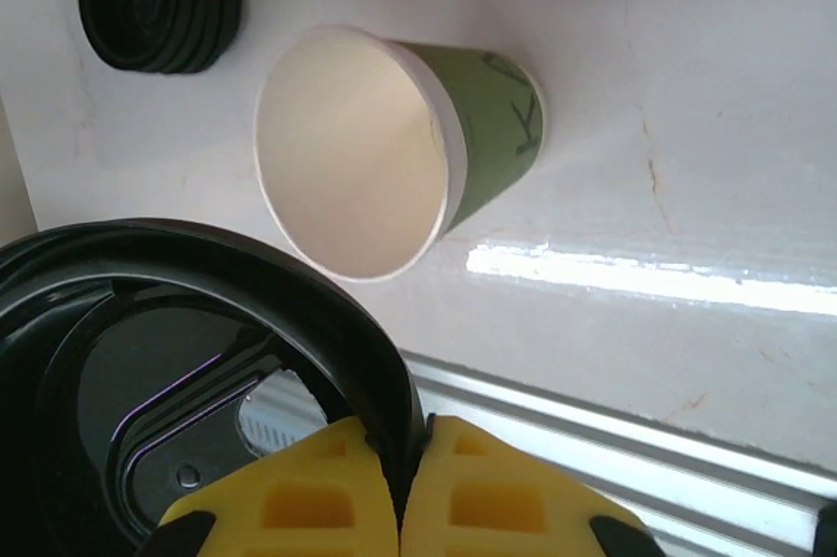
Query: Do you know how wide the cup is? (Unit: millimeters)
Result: 103 millimetres
